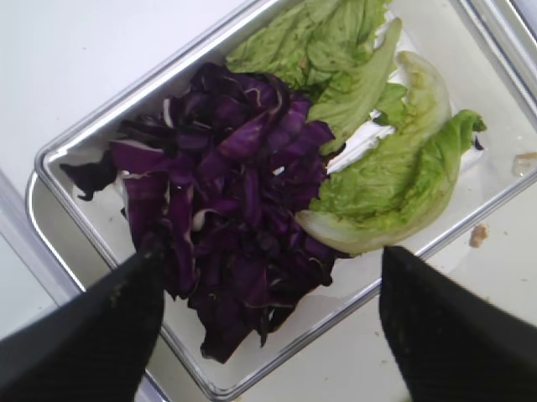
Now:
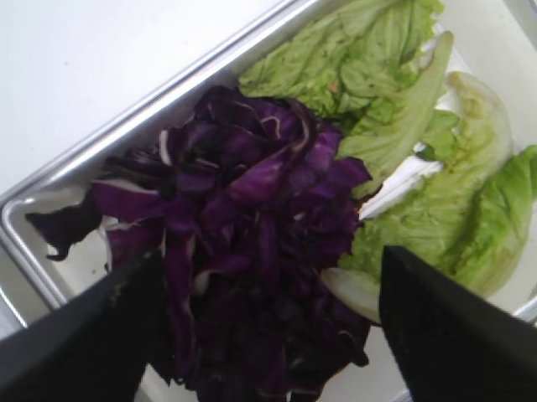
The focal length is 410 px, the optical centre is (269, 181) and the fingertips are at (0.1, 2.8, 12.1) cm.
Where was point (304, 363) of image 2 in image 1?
[282, 282]
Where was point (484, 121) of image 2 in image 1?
[426, 91]
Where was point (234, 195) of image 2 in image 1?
[224, 151]
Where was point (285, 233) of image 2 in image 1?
[266, 183]
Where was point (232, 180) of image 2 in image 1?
[222, 140]
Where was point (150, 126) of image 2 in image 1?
[156, 96]
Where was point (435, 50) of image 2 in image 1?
[387, 33]
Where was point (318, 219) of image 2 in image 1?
[293, 174]
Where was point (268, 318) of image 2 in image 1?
[252, 247]
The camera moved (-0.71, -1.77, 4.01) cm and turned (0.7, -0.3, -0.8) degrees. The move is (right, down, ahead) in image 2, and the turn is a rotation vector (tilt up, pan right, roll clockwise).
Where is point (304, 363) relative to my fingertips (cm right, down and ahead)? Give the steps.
Same point in image 1: (282, 282)
Lens distortion: small
With the camera's turn undone = (282, 282) rotated by (-0.7, 0.3, 0.8) degrees = (283, 288)
Disparity in y = 288 − 363 = -75 px
Pixels from centre = 288 − 181 = 107 px
Depth = (focal length × move down − pixels from centre × move ahead) / disparity = (410 × (-1.77) − 107 × 4.01) / (-75) = (-725.7 − 429.07) / (-75) = -1154.77 / (-75) = 15.4 cm
Right of the camera = (x − centre x) × depth / focal length = (304 − 269) × 15.4 / 410 = 1.3 cm
Down from the camera = (y − centre y) × depth / focal length = (363 − 181) × 15.4 / 410 = 6.8 cm
Offset = (right, down, depth) − fingertips = (1.3, 6.8, 15.4) − (0.1, 2.8, 12.1) = (1.2, 4.0, 3.3) cm
Between the fingers? no
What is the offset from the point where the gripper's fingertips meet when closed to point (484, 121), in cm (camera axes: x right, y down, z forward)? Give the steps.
Same point in image 1: (426, 91)
Lens distortion: small
With the camera's turn undone = (426, 91) rotated by (-0.7, 0.3, 0.8) degrees = (429, 98)
Disparity in x = 429 − 484 = -55 px
Pixels from centre = 429 − 269 = 160 px
Depth = (focal length × move right − pixels from centre × move ahead) / disparity = (410 × (-0.71) − 160 × 4.01) / (-55) = (-291.1 − 641.6) / (-55) = -932.7 / (-55) = 17.0 cm
Right of the camera = (x − centre x) × depth / focal length = (484 − 269) × 17.0 / 410 = 8.9 cm
Down from the camera = (y − centre y) × depth / focal length = (121 − 181) × 17.0 / 410 = -2.5 cm
Offset = (right, down, depth) − fingertips = (8.9, -2.5, 17.0) − (0.1, 2.8, 12.1) = (8.8, -5.3, 4.9) cm
Between the fingers? no
